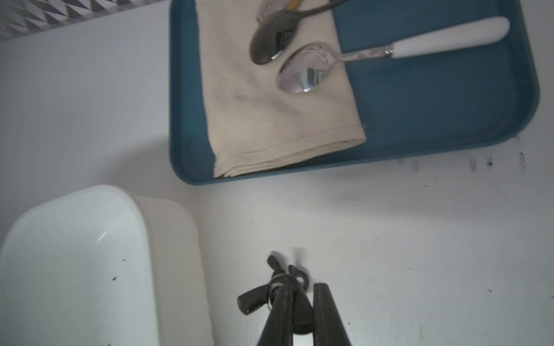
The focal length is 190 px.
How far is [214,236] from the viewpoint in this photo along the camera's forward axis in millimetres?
188

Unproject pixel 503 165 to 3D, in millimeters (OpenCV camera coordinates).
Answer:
(162, -9, 142)

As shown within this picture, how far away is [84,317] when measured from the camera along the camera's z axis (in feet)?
0.694

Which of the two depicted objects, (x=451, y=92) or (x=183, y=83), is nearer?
(x=451, y=92)

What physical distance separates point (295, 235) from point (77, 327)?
263 mm

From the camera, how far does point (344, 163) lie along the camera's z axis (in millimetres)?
158

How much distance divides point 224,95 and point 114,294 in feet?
0.746

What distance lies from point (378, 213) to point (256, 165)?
108mm

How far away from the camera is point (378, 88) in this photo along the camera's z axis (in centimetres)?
16.2

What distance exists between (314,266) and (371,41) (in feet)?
0.596

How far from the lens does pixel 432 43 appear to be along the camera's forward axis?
144mm

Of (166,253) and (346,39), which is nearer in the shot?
(166,253)

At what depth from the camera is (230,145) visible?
0.174m

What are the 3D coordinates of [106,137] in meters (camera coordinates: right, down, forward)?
(-0.211, -0.045, 0.233)

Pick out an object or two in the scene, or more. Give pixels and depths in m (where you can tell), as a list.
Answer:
- white-handled spoon [302,71]: 0.161 m
- wing nut [254,298]
- darker spoon [269,38]: 0.173 m
- blue tray [449,104]: 0.151 m

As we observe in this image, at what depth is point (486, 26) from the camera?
137 mm

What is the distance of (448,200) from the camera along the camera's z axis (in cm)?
14.8

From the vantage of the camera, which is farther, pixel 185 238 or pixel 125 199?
pixel 185 238
